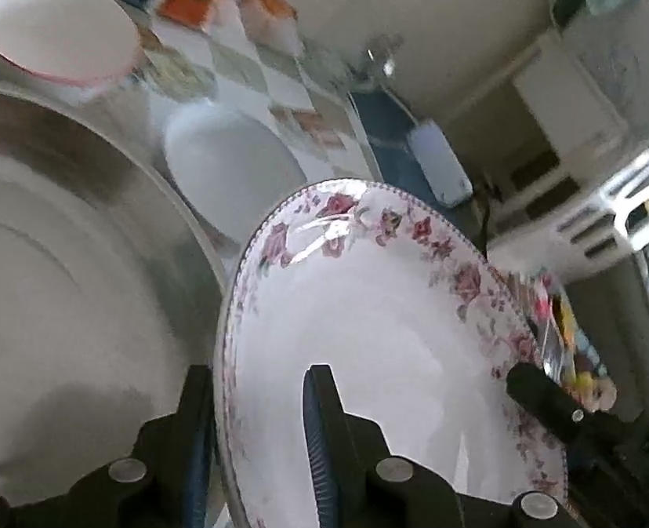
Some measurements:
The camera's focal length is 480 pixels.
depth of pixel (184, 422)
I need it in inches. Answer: approximately 3.6 in
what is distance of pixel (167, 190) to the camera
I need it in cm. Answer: approximately 23.5 cm
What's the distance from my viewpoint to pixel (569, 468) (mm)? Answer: approximately 198 mm
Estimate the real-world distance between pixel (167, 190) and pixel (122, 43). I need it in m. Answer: approximately 0.116 m
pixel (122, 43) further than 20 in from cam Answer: no
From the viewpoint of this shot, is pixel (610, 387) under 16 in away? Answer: no
